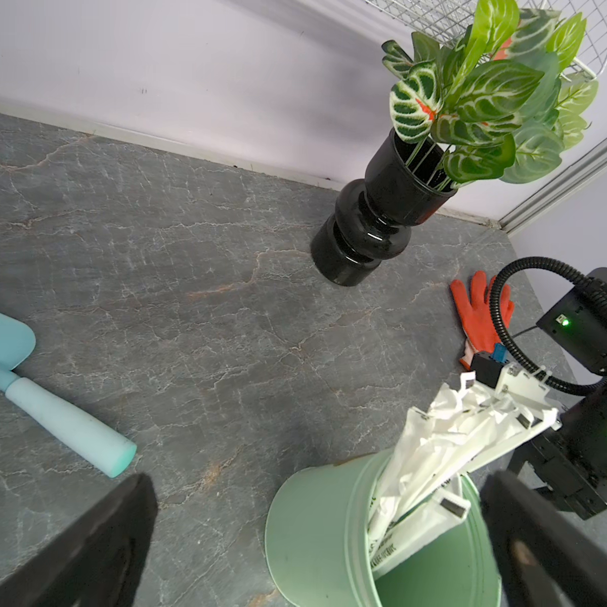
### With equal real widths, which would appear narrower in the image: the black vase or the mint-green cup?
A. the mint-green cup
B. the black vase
B

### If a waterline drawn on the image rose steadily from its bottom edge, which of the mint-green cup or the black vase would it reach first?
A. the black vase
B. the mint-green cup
B

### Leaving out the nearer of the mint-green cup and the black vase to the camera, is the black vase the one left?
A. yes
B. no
A

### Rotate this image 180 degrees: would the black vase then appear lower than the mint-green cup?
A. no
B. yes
B

